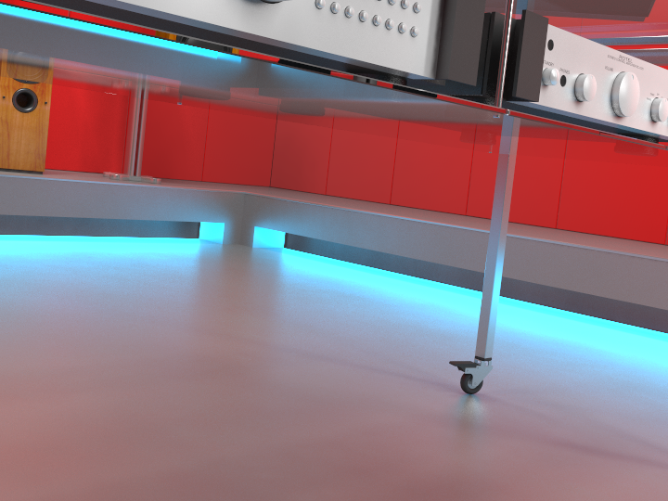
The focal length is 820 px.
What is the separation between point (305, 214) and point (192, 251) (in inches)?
20.3

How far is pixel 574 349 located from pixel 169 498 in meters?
1.47

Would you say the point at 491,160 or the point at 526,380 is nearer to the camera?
the point at 526,380

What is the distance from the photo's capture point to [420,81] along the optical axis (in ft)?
2.25

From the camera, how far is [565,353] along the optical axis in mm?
2142

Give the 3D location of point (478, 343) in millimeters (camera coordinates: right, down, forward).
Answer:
(285, 184, 1626)

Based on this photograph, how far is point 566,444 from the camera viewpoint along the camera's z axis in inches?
54.0

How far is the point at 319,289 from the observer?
2.78 metres

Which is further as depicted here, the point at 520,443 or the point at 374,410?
the point at 374,410

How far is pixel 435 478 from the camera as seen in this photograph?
1.16 metres

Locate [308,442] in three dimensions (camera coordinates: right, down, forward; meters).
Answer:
(-0.04, 0.29, 1.26)

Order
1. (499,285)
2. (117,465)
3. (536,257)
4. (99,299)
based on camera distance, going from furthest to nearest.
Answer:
(536,257) > (99,299) > (499,285) > (117,465)

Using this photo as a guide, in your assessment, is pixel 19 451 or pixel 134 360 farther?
pixel 134 360

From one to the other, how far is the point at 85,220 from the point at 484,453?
2.69 meters

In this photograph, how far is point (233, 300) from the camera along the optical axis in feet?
7.91

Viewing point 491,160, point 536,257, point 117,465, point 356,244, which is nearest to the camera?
point 117,465

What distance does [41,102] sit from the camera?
11.3ft

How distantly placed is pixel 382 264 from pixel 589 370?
5.41 ft

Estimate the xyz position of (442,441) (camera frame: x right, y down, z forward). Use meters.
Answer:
(0.17, 0.30, 1.32)

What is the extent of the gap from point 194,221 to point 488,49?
3.10m

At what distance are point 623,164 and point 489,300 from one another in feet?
6.69

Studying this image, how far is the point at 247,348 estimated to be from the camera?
182 cm

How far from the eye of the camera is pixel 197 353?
68.1 inches
